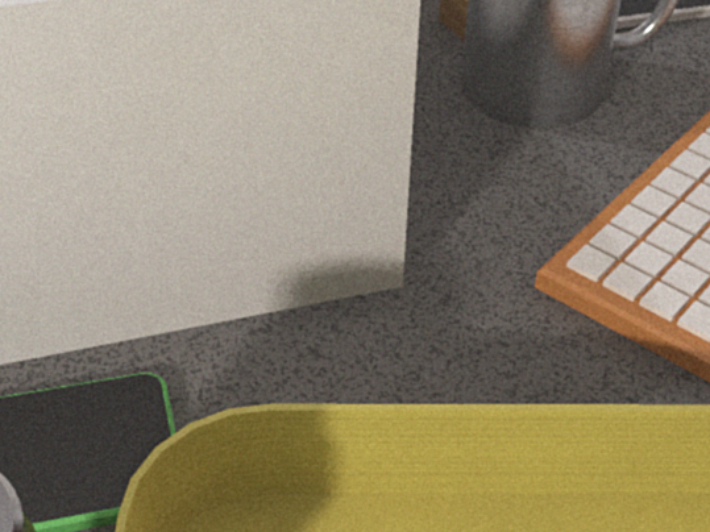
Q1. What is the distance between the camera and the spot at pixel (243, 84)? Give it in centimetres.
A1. Roughly 48.2cm from the viewpoint.

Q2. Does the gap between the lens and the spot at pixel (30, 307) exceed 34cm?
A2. Yes.

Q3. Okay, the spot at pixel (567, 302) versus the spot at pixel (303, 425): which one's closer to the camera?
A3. The spot at pixel (303, 425) is closest.

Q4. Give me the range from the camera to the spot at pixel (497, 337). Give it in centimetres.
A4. Its depth is about 55.9cm.

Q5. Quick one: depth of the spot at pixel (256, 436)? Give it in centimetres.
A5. Roughly 46.6cm.

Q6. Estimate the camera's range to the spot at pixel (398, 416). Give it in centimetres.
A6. Depth: 46.1cm.

